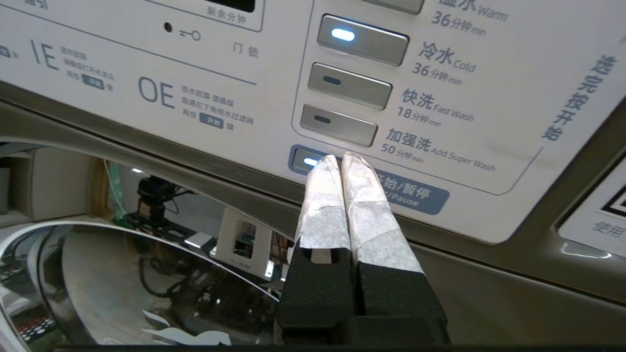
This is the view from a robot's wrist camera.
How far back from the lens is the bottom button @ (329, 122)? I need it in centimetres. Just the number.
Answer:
11.8
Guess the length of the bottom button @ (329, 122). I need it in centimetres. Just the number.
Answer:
2.8
